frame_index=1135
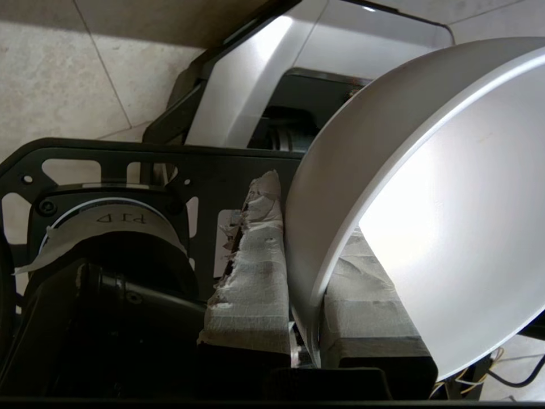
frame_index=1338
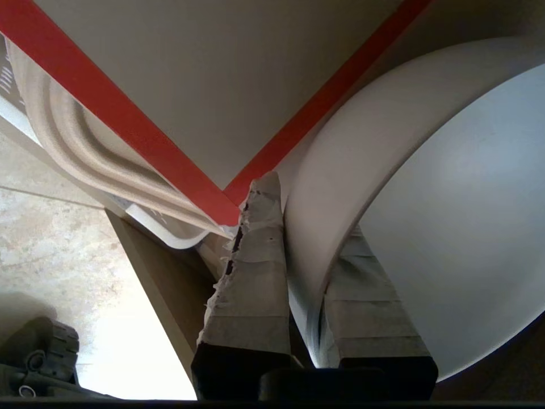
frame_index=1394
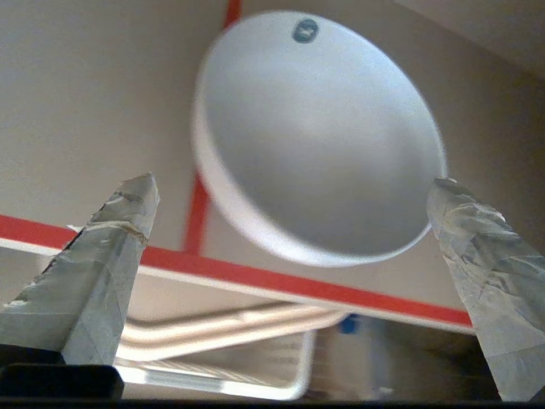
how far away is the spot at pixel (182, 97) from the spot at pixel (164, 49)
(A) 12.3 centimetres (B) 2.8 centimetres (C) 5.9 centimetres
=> B
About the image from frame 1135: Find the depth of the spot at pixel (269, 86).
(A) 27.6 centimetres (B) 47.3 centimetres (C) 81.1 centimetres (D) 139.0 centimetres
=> B
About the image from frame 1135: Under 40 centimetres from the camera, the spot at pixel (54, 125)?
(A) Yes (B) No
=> B
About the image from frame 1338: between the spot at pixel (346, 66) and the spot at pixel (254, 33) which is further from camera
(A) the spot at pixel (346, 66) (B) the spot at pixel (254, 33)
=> A
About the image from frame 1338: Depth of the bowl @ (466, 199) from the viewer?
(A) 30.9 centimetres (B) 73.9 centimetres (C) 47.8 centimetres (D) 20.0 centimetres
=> D
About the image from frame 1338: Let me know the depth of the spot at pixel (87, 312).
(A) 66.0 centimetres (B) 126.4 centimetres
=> A
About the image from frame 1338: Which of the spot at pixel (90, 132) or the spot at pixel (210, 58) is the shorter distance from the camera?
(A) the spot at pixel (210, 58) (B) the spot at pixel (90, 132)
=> A
